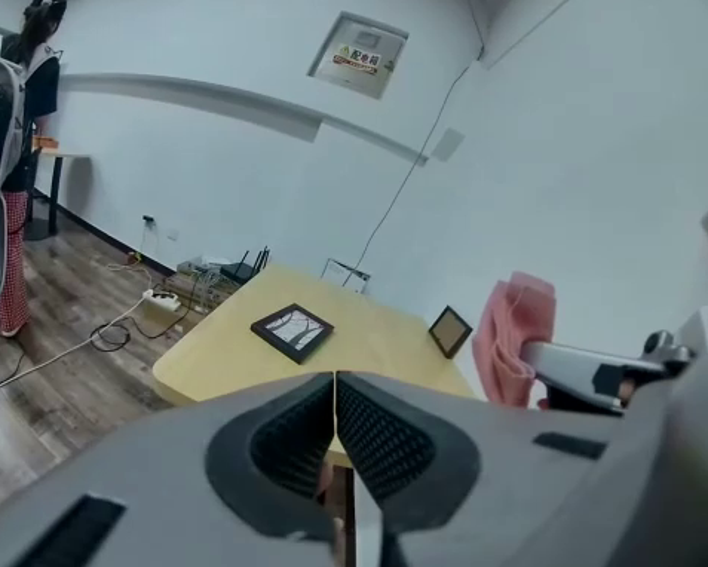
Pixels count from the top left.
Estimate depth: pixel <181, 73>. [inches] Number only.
33.8
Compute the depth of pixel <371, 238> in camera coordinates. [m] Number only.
1.315
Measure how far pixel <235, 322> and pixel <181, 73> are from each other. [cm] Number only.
181.5
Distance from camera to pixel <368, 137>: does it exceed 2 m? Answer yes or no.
No.
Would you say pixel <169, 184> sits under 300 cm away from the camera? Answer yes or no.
Yes.
